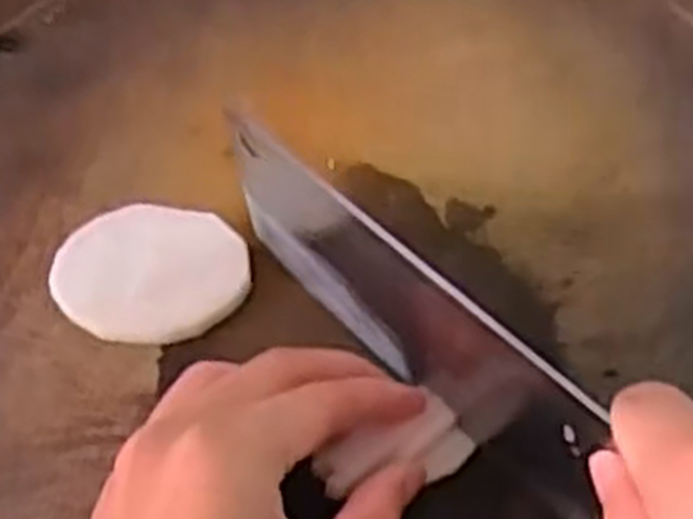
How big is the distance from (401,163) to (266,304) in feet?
0.27

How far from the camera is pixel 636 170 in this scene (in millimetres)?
455

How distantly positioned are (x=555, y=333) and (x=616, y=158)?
8.8cm

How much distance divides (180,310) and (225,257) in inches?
1.05

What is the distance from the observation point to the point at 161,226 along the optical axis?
429 millimetres

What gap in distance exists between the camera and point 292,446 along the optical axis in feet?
1.04

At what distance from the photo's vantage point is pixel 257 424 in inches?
12.16

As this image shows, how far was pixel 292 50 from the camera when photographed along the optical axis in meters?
0.50

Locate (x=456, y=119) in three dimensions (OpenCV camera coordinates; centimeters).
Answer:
(4.3, -5.5, 47.6)

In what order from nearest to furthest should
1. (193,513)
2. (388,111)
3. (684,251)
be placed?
(193,513)
(684,251)
(388,111)

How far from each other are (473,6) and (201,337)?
0.665ft

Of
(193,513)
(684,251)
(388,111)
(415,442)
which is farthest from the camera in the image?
(388,111)

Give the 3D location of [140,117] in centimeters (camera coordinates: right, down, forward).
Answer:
(-8.3, -5.7, 48.2)

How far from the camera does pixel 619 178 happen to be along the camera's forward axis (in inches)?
17.84

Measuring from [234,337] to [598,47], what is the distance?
0.658 feet

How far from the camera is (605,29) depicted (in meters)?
0.50

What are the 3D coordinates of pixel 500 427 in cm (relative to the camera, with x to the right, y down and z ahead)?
(4.9, 5.3, 37.9)

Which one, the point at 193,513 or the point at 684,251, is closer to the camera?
the point at 193,513

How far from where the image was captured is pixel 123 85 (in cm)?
49.5

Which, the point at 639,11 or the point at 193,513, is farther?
the point at 639,11

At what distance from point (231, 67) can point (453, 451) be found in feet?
0.67

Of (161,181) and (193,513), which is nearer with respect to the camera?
(193,513)

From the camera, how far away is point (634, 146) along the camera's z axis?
18.24 inches
